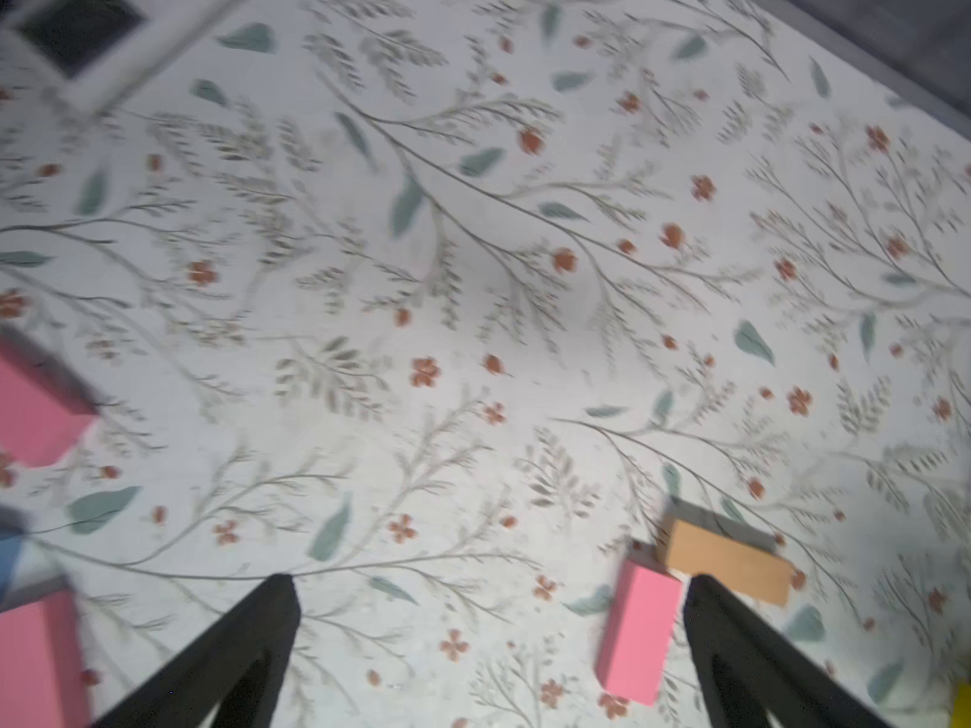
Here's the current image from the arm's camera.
Q: Please estimate how far the dark pink block near (644, 610) lies ahead of the gripper tips along its pointing axis. Round it. Reply in plain English.
A: Roughly 7 centimetres ahead of the tips.
Q: For a straight-on approach to the dark pink block near (644, 610), what lateral and vertical repositioning does the gripper need first? Round it. Reply in plain English.
A: Adjust 8 centimetres right and 12 centimetres down.
Q: Estimate how far from the lens the tan block near (754, 572) is. Round it. Reply in plain English.
A: The camera is 23 centimetres from the tan block near (754, 572).
Q: By how much, and which way, is the tan block near (754, 572) off to the side of the gripper? Round it. Reply in plain English.
A: For the tan block near (754, 572): 15 centimetres right.
